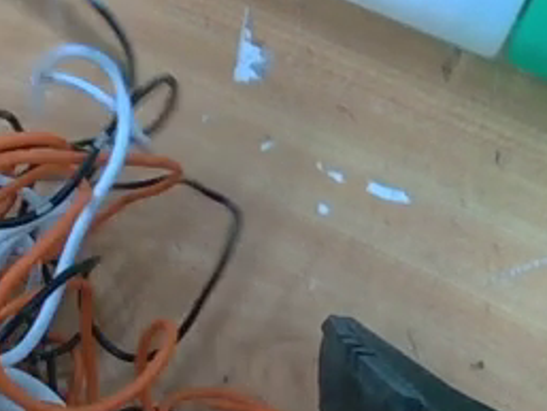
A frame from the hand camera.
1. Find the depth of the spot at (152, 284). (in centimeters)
18.5
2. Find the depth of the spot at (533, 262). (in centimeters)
18.7
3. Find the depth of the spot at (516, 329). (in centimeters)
18.3
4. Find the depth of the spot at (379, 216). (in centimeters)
19.0
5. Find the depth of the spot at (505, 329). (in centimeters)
18.3
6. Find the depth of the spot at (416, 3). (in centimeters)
17.1
